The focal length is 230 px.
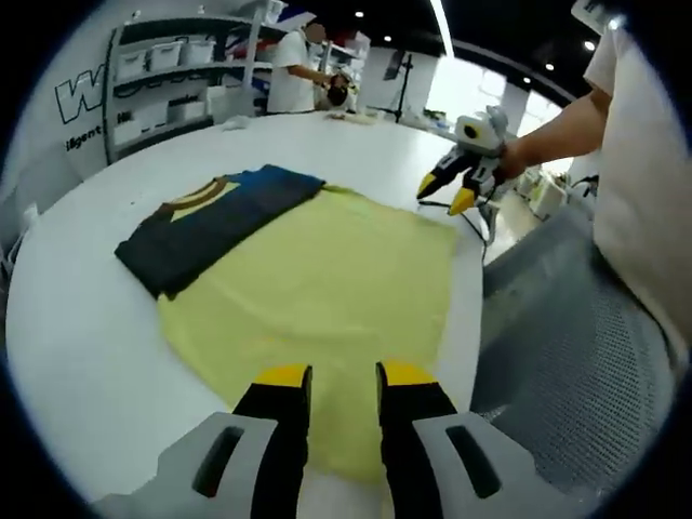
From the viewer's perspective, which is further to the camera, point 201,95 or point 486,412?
point 201,95

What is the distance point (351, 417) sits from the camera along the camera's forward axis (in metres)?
0.138

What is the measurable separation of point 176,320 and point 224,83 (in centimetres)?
316.9

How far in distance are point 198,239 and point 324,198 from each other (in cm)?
20.7

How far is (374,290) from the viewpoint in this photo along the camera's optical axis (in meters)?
0.237

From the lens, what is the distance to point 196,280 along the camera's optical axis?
197 mm

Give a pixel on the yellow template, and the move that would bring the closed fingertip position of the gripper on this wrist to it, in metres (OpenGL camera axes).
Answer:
[325,282], offset (-0.022, 0.027, -0.109)

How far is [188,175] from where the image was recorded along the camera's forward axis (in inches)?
15.16

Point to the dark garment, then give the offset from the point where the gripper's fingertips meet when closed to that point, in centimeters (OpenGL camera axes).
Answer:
(210,221), offset (-18.9, 10.3, -14.5)

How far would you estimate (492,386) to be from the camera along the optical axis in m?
0.162

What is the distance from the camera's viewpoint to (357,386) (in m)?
0.158

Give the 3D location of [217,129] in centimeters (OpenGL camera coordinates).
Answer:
(-59.8, 58.7, -78.8)

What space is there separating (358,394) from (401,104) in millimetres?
2341

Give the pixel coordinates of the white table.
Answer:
(85, 324)

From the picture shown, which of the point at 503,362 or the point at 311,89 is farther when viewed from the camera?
the point at 311,89

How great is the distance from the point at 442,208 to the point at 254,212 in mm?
349

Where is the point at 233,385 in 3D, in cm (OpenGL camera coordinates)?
(-8.8, -9.5, -13.8)

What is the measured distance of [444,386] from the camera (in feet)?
0.543

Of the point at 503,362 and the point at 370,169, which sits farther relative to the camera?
the point at 370,169

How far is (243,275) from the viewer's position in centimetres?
21.7
